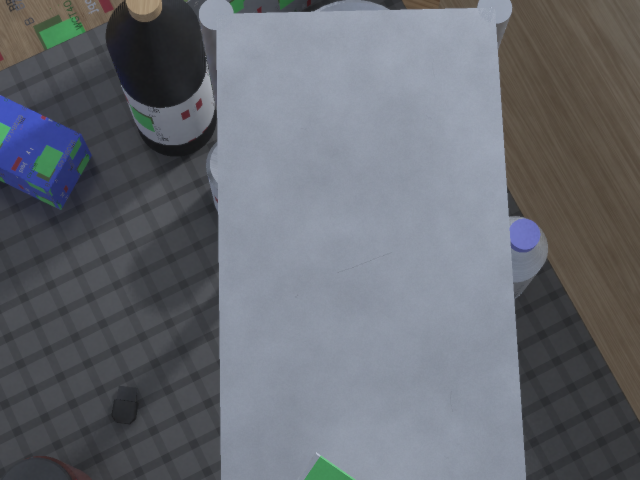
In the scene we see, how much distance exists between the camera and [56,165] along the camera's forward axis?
1.362 metres

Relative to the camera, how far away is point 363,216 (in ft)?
2.508

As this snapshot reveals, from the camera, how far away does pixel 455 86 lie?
30.89 inches

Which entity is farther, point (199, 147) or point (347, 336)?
point (199, 147)

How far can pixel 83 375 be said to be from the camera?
4.537ft

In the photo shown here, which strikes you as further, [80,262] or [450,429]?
[80,262]

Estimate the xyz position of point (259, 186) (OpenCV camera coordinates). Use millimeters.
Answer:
(-35, -31, 768)

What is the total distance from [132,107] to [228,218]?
59.9 cm

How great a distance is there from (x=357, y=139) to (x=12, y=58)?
5.727 ft

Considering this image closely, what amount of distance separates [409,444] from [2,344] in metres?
0.760

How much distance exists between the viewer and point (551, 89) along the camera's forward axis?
1687mm

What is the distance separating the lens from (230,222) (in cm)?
76.3

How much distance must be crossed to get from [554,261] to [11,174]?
951 mm

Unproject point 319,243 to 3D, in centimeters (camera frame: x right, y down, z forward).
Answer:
(0.0, 0.2, 76.0)

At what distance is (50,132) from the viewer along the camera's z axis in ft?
4.498

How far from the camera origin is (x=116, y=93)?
1460 mm

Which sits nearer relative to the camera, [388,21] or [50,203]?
[388,21]

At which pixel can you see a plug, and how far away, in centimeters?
(125, 405), 136.4 centimeters
